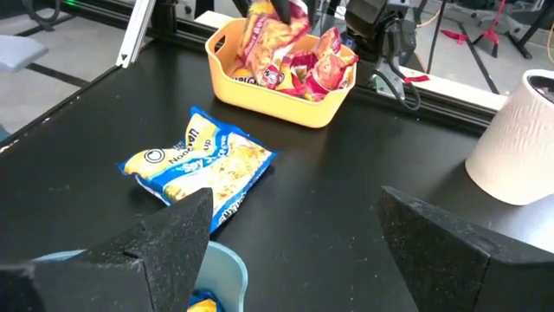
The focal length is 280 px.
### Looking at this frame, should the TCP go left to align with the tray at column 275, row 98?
yes

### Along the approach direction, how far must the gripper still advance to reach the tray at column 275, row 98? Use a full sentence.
Along the tool axis, the tray at column 275, row 98 sits beyond the tool tip by 28.5 cm.

